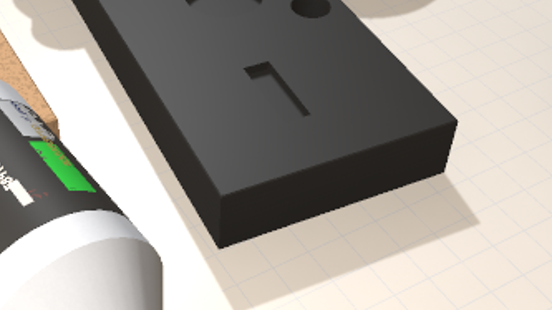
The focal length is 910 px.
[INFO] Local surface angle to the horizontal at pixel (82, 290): 35 deg
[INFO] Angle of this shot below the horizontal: 44 deg
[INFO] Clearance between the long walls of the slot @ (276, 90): 11 millimeters
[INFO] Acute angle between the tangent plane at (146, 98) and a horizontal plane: 89 deg
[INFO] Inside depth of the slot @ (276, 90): 4 millimeters
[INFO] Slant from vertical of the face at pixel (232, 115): 90 deg
